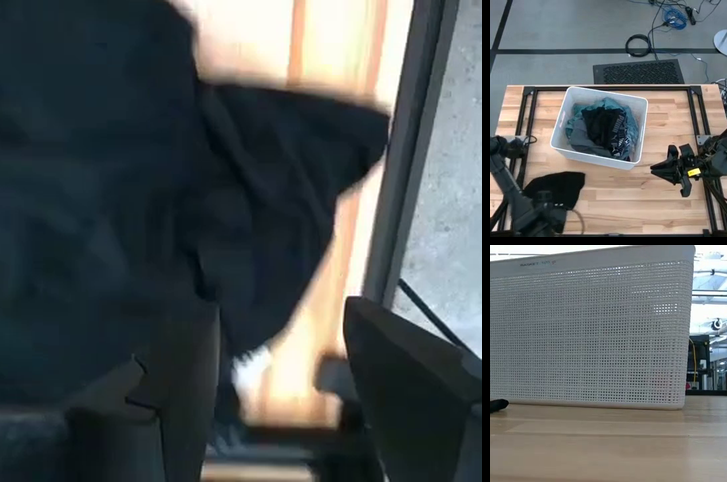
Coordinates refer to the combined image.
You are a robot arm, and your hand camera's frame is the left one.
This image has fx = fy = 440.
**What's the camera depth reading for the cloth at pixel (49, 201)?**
approximately 22.7cm

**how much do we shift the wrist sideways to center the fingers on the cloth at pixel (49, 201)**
left 11.1cm

